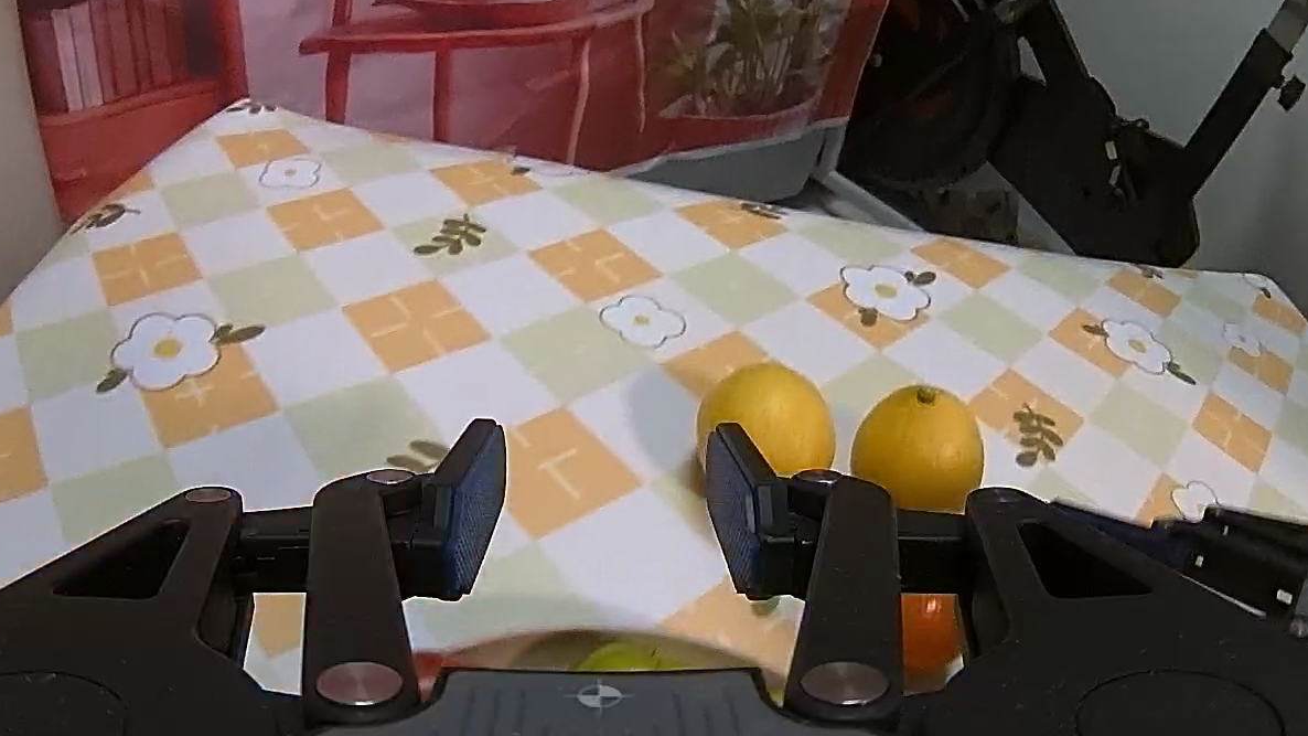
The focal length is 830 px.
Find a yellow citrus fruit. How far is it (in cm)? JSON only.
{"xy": [773, 404], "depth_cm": 30.4}
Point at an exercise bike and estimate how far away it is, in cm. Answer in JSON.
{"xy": [945, 99], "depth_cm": 132.8}
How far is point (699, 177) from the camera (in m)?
1.236
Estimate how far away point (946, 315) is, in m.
0.453
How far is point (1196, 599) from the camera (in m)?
0.062
